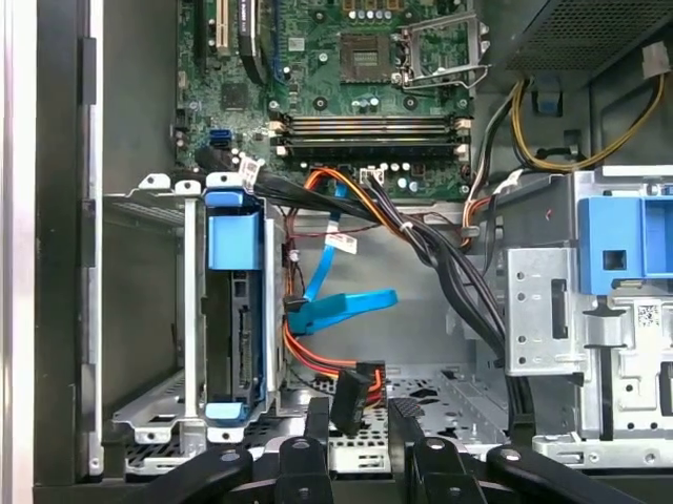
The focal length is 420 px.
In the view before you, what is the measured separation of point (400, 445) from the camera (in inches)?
5.07

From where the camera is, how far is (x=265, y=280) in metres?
0.21

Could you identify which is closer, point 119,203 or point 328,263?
point 119,203

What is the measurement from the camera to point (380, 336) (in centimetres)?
35.9

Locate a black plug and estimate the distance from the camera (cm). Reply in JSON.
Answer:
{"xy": [352, 397], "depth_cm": 17.4}

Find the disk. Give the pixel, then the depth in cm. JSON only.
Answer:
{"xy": [237, 324], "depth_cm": 20.6}

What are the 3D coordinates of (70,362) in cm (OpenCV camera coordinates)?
(-11.7, 4.7, 18.4)

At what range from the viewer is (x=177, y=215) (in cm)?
29.9

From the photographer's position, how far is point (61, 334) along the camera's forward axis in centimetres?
18.5

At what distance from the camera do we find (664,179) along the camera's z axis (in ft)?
0.64

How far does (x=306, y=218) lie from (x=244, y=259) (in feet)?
0.53

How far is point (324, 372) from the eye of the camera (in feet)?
0.83

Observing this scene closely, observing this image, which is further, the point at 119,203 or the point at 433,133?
the point at 433,133

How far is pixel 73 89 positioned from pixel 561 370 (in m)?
0.26

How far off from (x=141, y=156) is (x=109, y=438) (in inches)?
7.04

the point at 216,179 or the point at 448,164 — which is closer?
the point at 216,179

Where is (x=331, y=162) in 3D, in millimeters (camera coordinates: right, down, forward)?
(-2, -77, 341)

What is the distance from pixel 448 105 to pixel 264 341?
0.25m

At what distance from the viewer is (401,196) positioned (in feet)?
1.14
